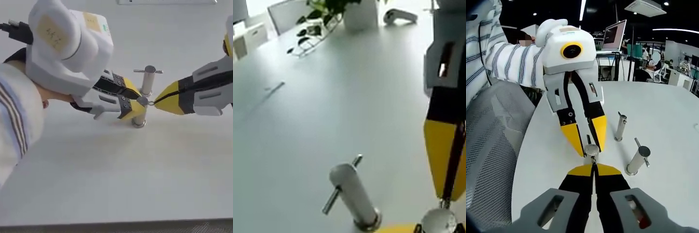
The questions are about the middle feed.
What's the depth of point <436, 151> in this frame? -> roughly 127 millimetres
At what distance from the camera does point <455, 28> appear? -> roughly 131 millimetres
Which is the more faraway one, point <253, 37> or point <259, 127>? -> point <253, 37>
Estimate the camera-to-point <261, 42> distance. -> roughly 2959 millimetres
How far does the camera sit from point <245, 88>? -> roughly 589 millimetres
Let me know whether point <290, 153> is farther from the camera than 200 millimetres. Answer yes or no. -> yes
